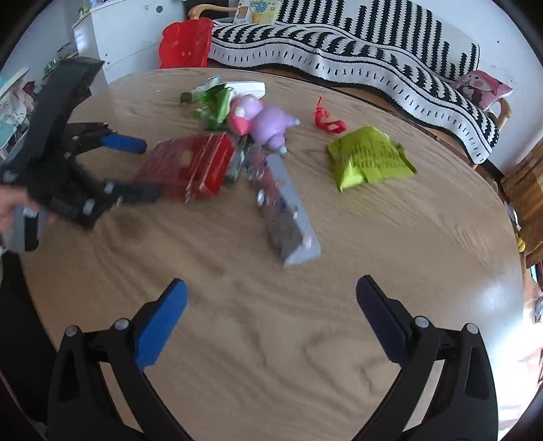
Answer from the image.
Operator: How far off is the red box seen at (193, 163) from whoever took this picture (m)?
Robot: About 0.158 meters
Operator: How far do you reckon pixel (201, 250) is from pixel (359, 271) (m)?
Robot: About 0.129 meters
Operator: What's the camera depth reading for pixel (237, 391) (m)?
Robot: About 0.109 meters
